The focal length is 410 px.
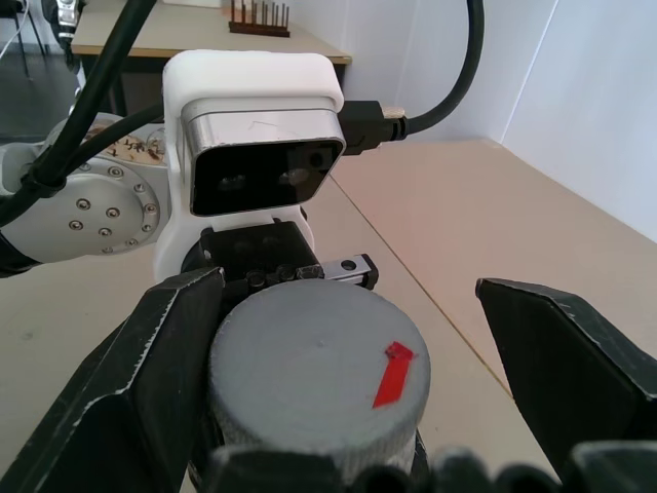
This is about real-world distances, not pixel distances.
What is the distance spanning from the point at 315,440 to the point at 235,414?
16 millimetres

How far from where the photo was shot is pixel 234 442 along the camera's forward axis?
0.236 ft

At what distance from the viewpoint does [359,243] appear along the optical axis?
1.579 ft

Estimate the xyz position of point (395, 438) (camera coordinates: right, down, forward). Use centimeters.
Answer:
(1.3, 3.4, 7.2)

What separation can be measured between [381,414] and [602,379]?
36 mm

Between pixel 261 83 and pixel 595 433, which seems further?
pixel 261 83

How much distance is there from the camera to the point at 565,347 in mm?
70

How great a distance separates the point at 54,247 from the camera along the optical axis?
0.605 feet

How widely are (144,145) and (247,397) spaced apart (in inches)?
5.94

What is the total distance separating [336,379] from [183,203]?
0.276 ft

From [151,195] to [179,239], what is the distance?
5.7cm

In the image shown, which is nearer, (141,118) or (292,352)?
(292,352)

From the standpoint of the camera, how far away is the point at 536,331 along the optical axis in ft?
0.254

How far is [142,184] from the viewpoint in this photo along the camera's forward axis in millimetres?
184

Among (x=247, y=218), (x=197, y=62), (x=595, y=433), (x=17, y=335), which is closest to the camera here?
(x=595, y=433)

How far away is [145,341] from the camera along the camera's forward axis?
6.3cm

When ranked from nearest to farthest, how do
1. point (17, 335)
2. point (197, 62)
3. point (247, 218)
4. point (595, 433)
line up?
point (595, 433), point (197, 62), point (247, 218), point (17, 335)

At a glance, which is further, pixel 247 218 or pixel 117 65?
pixel 247 218

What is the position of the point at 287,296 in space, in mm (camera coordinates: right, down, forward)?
(-8, 12, 97)

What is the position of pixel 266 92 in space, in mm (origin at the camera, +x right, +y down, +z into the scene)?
(-14, -39, 101)

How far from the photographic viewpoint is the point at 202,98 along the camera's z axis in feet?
0.323

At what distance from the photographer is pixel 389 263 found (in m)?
0.458
